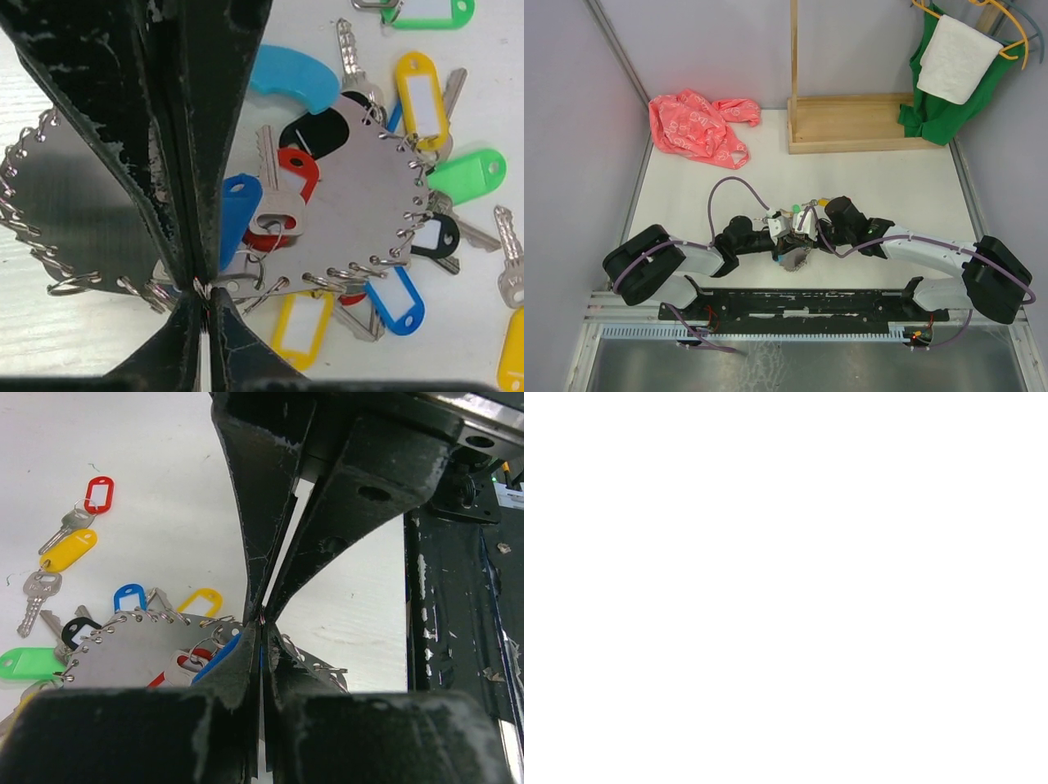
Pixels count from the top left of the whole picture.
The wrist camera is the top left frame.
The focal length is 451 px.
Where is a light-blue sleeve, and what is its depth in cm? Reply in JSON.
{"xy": [299, 77], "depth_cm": 20.0}
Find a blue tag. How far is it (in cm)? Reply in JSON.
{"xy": [238, 215], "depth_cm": 15.8}
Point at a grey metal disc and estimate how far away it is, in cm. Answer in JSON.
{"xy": [363, 204], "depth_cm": 17.7}
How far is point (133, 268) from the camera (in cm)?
15.5
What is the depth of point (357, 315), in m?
0.219
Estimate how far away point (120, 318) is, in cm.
20.8
